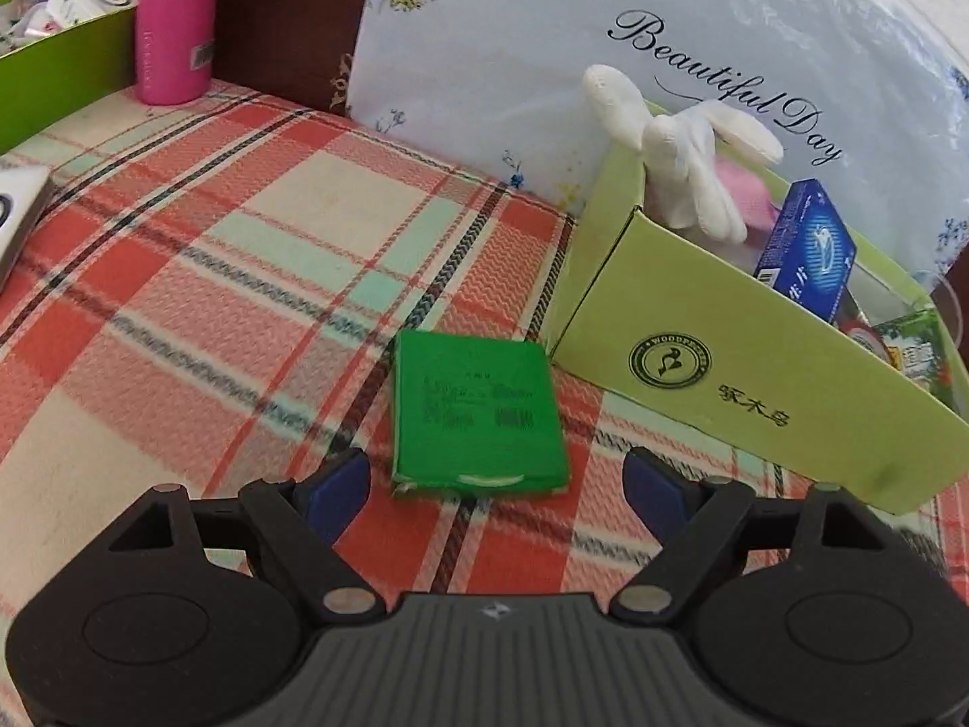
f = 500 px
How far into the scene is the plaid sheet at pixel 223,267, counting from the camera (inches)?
The depth is 8.0 in.

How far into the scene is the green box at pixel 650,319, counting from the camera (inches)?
The depth is 7.7 in.

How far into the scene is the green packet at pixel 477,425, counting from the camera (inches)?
The depth is 6.8 in.

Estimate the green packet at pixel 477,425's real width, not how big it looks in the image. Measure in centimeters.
The green packet at pixel 477,425: about 6.1 cm.

